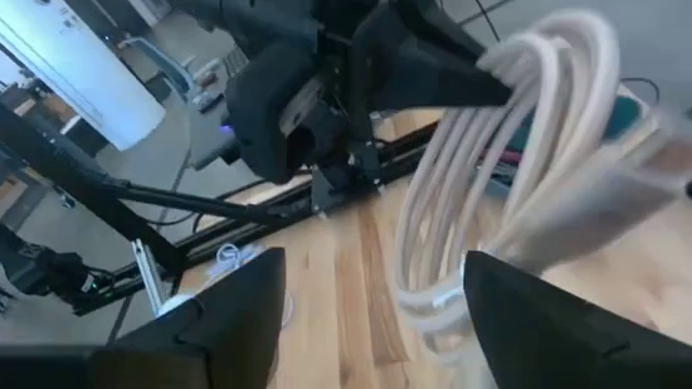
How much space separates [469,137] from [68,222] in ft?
11.623

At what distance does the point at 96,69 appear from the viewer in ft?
12.446

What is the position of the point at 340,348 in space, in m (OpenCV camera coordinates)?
(-0.007, 0.183, 0.485)

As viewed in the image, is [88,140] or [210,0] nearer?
[210,0]

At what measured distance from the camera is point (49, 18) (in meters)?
3.560

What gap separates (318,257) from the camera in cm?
61.1

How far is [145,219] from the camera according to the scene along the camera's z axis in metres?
0.695

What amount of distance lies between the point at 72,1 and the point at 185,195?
4.524m

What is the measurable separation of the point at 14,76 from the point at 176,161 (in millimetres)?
2041

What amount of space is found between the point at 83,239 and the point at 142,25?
2.792 m

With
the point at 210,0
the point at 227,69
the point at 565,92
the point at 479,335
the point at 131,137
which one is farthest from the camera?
the point at 131,137

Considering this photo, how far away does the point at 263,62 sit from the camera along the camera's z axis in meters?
0.165

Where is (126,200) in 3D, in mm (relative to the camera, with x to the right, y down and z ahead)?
(-368, 11, 673)

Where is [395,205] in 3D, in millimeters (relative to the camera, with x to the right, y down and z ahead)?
(73, 17, 604)

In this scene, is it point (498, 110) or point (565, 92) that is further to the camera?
point (498, 110)

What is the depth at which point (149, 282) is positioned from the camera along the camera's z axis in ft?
2.246

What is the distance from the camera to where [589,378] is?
6.2 centimetres

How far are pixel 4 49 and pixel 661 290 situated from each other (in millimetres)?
4910

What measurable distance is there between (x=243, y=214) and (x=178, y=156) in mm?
2817

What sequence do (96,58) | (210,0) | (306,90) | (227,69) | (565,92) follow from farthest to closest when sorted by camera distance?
(96,58) → (227,69) → (210,0) → (306,90) → (565,92)

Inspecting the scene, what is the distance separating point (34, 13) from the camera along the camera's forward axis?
3503mm

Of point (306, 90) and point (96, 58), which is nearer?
point (306, 90)

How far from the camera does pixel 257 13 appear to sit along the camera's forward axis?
0.675 ft
